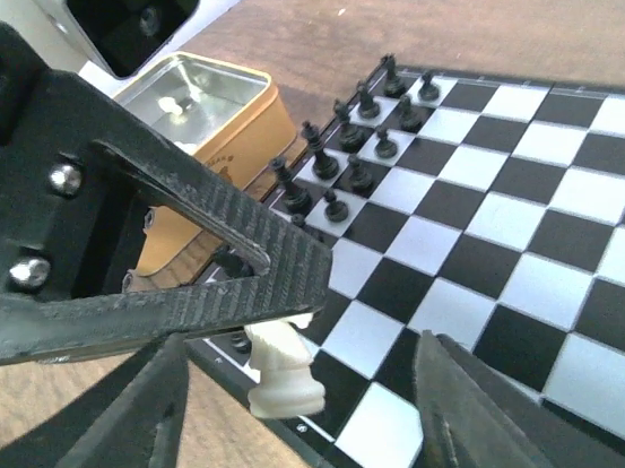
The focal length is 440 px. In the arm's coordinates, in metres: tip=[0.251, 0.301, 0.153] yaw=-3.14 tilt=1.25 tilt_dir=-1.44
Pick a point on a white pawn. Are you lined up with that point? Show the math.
White pawn: at (287, 393)
Where the gripper would land if lowered vertically: (308, 370)
Gap right in the image ≈ -0.004 m
Gap up in the image ≈ -0.005 m
Image right, in the arm's axes = (cos(yaw), sin(yaw)) = (cos(-3.14), sin(-3.14)) = (-1.000, -0.002)
Image up, in the arm's axes = (-sin(yaw), cos(yaw)) = (0.002, -1.000)
Move = gap right × image right + gap up × image up = -0.004 × (-1.000, -0.002) + (-0.005) × (0.002, -1.000) = (0.004, 0.005) m
New position = tip + move = (0.251, 0.301) + (0.004, 0.005) = (0.255, 0.306) m
Distance to move = √(0.004² + 0.005²) = 0.006 m
Lined up (within 0.02 m)? 0.006 < 0.02, so yes
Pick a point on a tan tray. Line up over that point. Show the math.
Tan tray: at (222, 111)
Where the gripper would land if lowered vertically: (308, 370)
Gap right in the image ≈ -0.131 m
Gap up in the image ≈ 0.342 m
Image right, in the arm's axes = (cos(yaw), sin(yaw)) = (cos(-3.14), sin(-3.14)) = (-1.000, -0.002)
Image up, in the arm's axes = (-sin(yaw), cos(yaw)) = (0.002, -1.000)
Move = gap right × image right + gap up × image up = -0.131 × (-1.000, -0.002) + 0.342 × (0.002, -1.000) = (0.132, -0.342) m
New position = tip + move = (0.251, 0.301) + (0.132, -0.342) = (0.383, -0.041) m
Distance to move = √(0.132² + (-0.342)²) = 0.367 m
Lined up before the move (within 0.02 m)? 0.367 ≥ 0.02, so no
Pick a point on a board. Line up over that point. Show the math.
Board: at (503, 235)
Where the gripper would land if lowered vertically: (308, 370)
Gap right in the image ≈ 0.071 m
Gap up in the image ≈ 0.111 m
Image right, in the arm's axes = (cos(yaw), sin(yaw)) = (cos(-3.14), sin(-3.14)) = (-1.000, -0.002)
Image up, in the arm's axes = (-sin(yaw), cos(yaw)) = (0.002, -1.000)
Move = gap right × image right + gap up × image up = 0.071 × (-1.000, -0.002) + 0.111 × (0.002, -1.000) = (-0.071, -0.111) m
New position = tip + move = (0.251, 0.301) + (-0.071, -0.111) = (0.180, 0.190) m
Distance to move = √((-0.071)² + (-0.111)²) = 0.132 m
Lined up before the move (within 0.02 m)? 0.132 ≥ 0.02, so no
